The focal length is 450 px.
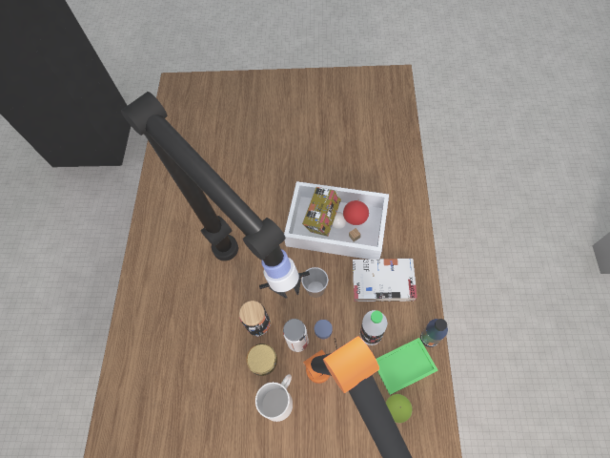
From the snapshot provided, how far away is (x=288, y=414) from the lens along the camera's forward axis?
1.206 meters

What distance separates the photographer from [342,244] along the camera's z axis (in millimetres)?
1362

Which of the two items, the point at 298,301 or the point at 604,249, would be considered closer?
the point at 298,301

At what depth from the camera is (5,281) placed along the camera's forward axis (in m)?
2.123

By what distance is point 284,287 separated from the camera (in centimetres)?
104.5

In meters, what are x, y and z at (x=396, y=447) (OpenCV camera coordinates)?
(0.134, 0.319, 0.659)

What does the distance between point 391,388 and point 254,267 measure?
0.542 m

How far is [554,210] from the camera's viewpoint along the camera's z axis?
2136 millimetres

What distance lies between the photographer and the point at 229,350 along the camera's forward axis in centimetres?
131.4

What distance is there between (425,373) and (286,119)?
3.284ft

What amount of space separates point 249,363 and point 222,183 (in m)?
0.566

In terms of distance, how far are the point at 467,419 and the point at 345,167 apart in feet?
3.578

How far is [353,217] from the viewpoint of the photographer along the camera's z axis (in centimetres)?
137.8

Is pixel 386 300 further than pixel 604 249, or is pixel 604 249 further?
pixel 604 249

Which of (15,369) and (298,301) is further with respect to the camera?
(15,369)

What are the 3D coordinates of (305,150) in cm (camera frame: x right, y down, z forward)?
(0.2, -28.2, 161.6)

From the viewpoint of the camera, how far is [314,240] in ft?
4.505
